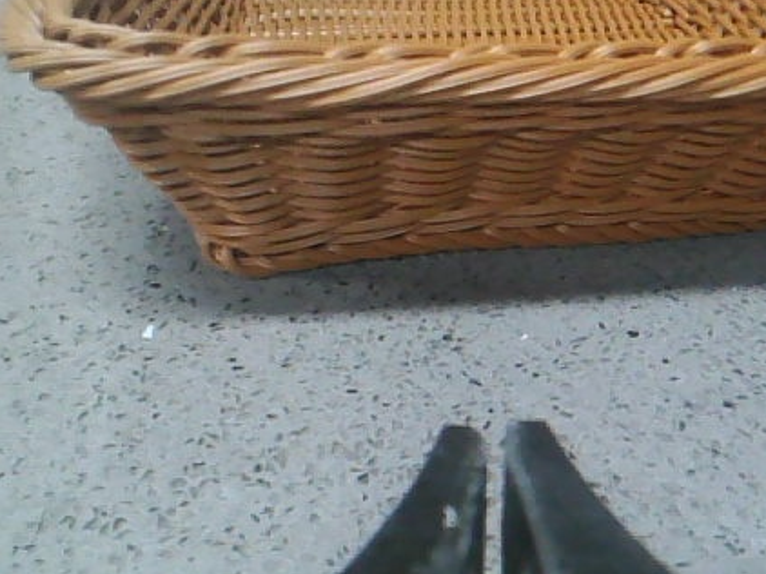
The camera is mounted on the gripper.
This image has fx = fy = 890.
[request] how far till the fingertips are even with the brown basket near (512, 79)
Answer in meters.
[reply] 0.080 meters ahead.
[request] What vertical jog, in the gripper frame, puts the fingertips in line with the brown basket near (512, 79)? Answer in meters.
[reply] It's 0.047 meters up.
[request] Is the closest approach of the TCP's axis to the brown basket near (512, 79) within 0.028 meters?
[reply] Nope
